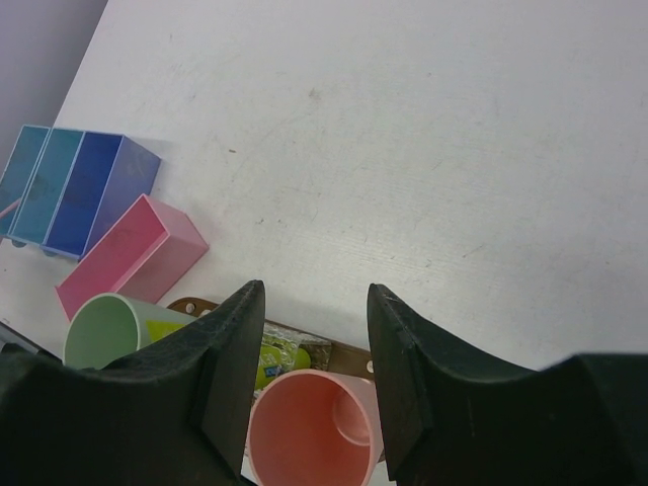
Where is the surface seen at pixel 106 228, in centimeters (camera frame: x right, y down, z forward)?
(-27.5, -1.7, 50.5)

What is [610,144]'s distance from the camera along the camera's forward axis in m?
0.367

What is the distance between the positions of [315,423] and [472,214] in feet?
0.809

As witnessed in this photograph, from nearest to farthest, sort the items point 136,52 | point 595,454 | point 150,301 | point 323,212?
point 595,454 < point 323,212 < point 150,301 < point 136,52

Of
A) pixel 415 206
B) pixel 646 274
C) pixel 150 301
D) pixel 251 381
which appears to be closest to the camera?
pixel 251 381

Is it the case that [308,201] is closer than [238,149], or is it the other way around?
[308,201]

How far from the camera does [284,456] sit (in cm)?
28.0

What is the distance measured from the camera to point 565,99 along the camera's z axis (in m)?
0.390

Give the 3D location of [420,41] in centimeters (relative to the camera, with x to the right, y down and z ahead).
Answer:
(11.6, -23.5, 46.4)

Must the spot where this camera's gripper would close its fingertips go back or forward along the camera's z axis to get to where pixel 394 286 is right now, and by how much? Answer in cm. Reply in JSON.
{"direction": "forward", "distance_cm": 25.9}

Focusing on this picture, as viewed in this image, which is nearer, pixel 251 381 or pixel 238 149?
pixel 251 381

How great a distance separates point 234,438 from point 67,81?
0.865 metres

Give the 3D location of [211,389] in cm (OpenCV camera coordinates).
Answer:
(-2.2, 2.9, 7.7)

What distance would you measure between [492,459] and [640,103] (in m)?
0.445

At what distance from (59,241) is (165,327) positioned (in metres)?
0.331

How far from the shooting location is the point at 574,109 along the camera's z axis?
1.262ft

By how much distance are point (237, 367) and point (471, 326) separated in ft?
1.047

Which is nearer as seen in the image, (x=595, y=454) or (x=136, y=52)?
(x=595, y=454)

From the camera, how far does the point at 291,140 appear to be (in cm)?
49.7

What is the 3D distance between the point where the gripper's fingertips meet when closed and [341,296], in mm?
280

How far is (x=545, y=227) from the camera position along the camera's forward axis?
370mm

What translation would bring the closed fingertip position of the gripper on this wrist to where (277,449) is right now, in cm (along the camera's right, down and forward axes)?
(-2.8, 12.8, 13.0)

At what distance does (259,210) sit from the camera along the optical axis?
489mm

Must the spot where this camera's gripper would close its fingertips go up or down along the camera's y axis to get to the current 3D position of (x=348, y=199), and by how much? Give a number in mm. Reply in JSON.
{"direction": "up", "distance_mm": 66}

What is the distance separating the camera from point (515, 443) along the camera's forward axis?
45 mm

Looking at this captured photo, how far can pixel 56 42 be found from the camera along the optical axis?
71.1 centimetres

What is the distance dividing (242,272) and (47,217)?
0.329 metres
